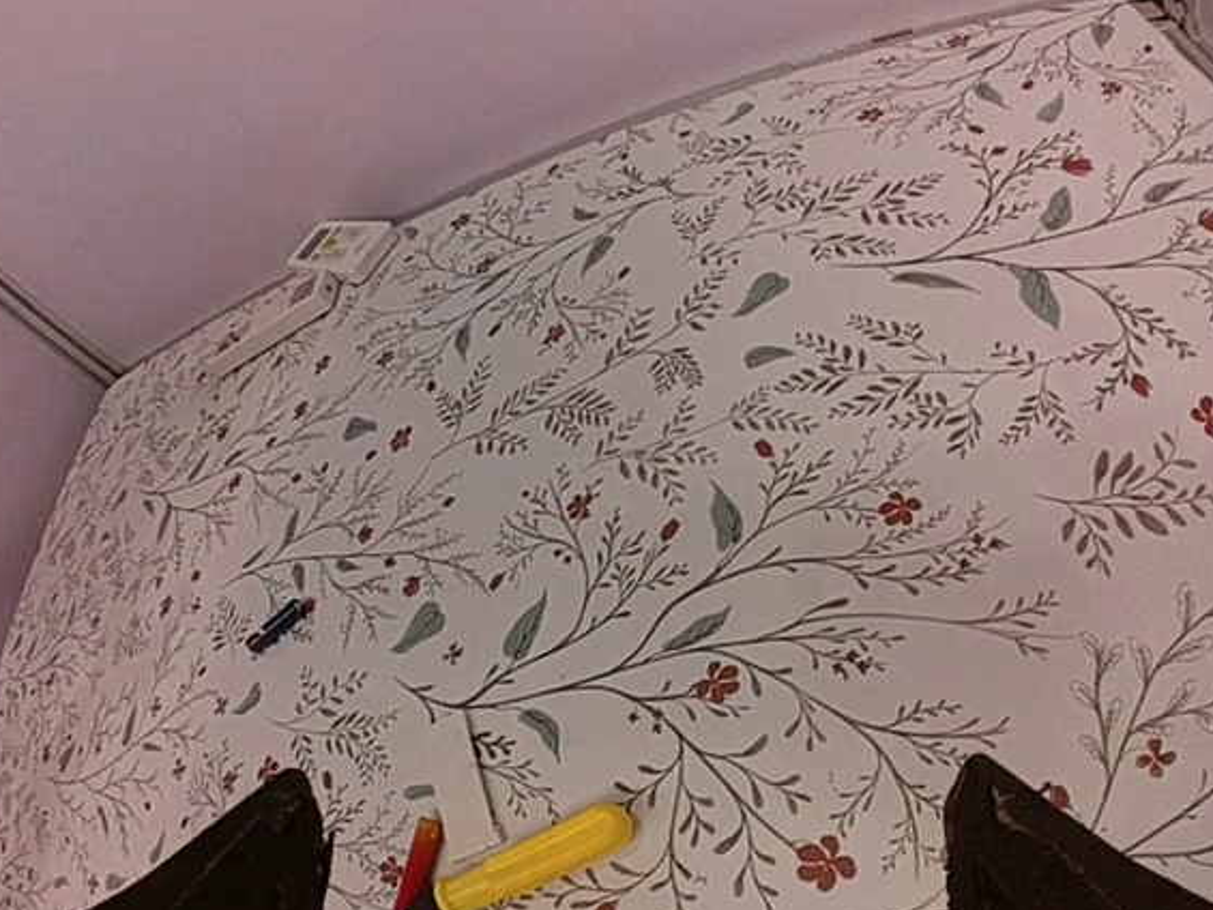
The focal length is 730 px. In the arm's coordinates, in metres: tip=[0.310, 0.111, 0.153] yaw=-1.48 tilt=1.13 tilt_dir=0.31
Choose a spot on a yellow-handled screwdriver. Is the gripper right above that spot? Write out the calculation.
Yellow-handled screwdriver: pixel (593, 833)
Where the gripper would land: (836, 851)
Gap right in the image ≈ -0.078 m
Gap up in the image ≈ 0.013 m
Image right, in the arm's axes = (cos(yaw), sin(yaw)) = (cos(-1.48), sin(-1.48)) = (0.091, -0.996)
Image up, in the arm's axes = (-sin(yaw), cos(yaw)) = (0.996, 0.091)
Move = gap right × image right + gap up × image up = -0.078 × (0.091, -0.996) + 0.013 × (0.996, 0.091) = (0.006, 0.079) m
Target = tip + move = (0.310, 0.111) + (0.006, 0.079) = (0.316, 0.190) m
Length of the move = √(0.006² + 0.079²) = 0.079 m
Lined up (within 0.02 m)? 0.079 ≥ 0.02, so no
